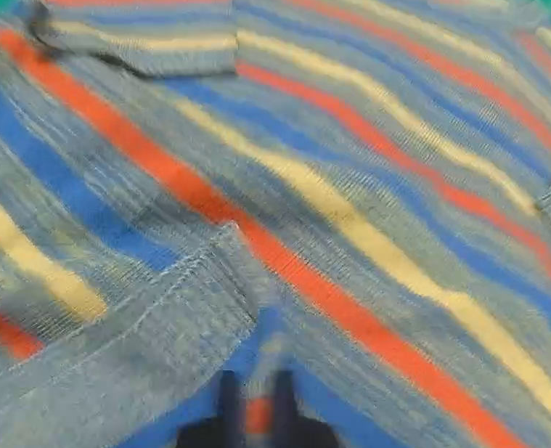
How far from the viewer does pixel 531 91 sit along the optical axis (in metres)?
0.217

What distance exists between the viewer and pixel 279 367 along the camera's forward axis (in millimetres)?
124

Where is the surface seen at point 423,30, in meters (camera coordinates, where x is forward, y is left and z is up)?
(0.231, -0.085, 0.112)

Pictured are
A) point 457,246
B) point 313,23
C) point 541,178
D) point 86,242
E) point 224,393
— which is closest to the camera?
point 224,393

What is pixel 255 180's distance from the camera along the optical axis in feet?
0.486

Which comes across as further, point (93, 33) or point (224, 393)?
point (93, 33)

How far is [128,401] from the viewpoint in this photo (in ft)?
0.380

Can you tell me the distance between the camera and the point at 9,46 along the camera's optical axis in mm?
174

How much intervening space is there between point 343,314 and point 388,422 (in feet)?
0.120

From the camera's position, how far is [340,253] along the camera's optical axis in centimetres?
14.6

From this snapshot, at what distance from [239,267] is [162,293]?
0.082 feet

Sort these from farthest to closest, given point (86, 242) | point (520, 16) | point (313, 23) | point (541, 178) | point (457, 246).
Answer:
point (520, 16) → point (313, 23) → point (541, 178) → point (457, 246) → point (86, 242)

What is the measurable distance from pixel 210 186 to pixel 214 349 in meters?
0.053

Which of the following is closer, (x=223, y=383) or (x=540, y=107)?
(x=223, y=383)

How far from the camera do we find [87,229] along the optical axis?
139 millimetres

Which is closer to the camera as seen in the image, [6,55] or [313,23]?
[6,55]

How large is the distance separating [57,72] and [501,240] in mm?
196

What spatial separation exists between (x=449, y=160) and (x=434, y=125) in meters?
0.020

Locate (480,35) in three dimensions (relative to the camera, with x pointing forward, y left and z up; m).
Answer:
(0.236, -0.125, 0.118)

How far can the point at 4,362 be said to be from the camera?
0.390 ft

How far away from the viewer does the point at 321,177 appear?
162 mm

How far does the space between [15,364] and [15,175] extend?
69 mm

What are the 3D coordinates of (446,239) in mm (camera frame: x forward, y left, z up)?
(160, -64, -5)
